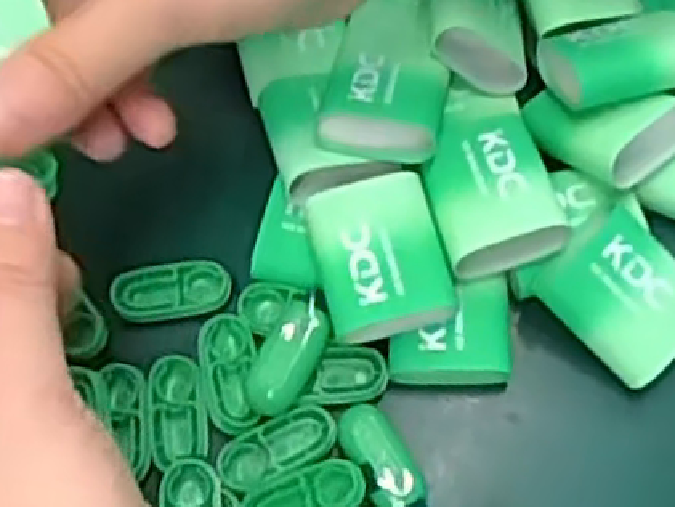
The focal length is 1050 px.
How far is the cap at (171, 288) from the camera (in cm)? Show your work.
Edges: (109, 301), (233, 285)
Actual size ≈ 3.7 cm
Size in pixels = √((233 − 109)² + (301 − 285)²) = 125 px
Depth = focal length × actual size / size in pixels = 1050 × 3.7 / 125 = 31.1 cm
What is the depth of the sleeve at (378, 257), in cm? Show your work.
Edges: (358, 179), (402, 333)
Actual size ≈ 4.4 cm
Size in pixels = √((402 − 358)² + (333 − 179)²) = 160 px
Depth = focal length × actual size / size in pixels = 1050 × 4.4 / 160 = 28.9 cm
